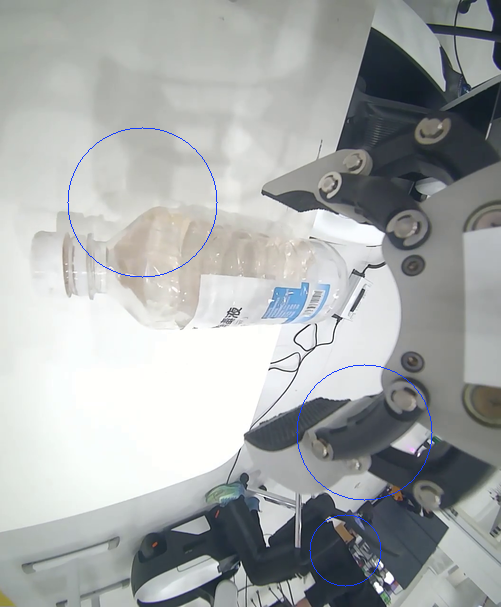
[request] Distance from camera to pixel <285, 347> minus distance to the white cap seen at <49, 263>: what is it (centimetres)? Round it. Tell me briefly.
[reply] About 111 cm further away.
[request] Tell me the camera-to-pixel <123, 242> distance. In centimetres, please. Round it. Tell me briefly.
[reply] I'd estimate 10 cm.
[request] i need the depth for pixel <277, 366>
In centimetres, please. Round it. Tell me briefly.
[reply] Roughly 122 cm from the viewpoint.
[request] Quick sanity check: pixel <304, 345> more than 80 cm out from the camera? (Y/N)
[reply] Y.
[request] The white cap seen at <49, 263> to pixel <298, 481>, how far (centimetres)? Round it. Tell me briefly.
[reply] I'd say 13 cm.
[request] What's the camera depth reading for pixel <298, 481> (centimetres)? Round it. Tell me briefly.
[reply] Close to 8 cm.
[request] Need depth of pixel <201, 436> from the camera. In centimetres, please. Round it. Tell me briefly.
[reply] Around 25 cm.
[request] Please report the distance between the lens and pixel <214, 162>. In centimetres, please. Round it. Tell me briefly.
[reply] That's 14 cm.
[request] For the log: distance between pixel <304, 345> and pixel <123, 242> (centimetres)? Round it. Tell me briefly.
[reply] Best guess: 123 cm.
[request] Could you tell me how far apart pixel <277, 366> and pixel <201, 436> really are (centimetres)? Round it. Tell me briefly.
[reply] About 100 cm apart.
